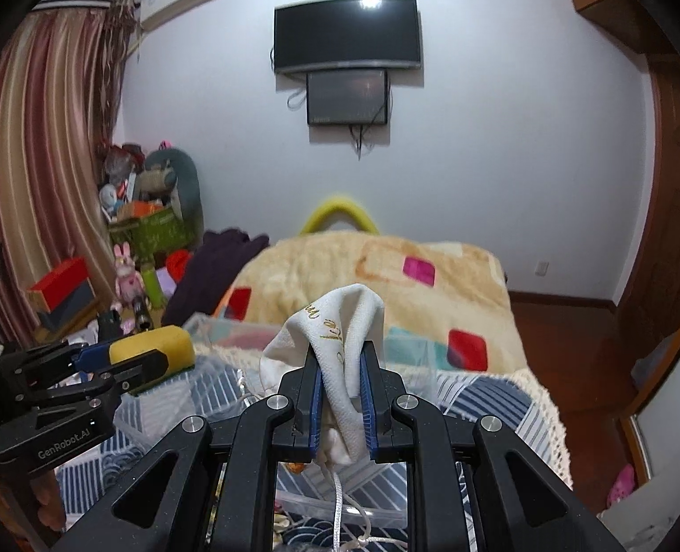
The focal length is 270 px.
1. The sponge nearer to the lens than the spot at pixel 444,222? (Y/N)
Y.
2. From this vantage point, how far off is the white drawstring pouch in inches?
4.1 inches from the camera.
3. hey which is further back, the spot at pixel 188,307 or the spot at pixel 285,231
Looks like the spot at pixel 285,231.
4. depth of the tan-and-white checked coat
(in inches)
This photo doesn't show any tan-and-white checked coat.
